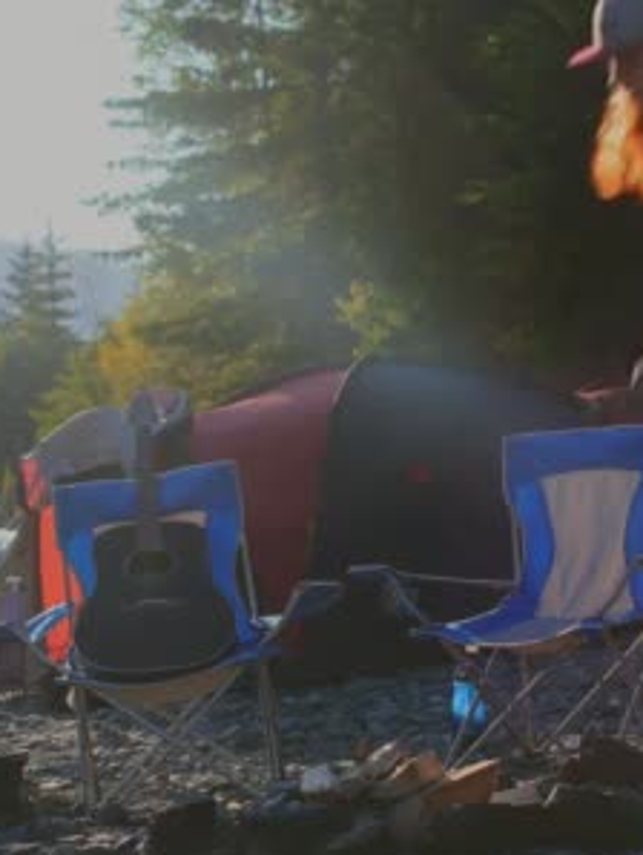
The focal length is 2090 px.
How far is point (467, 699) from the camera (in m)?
6.17
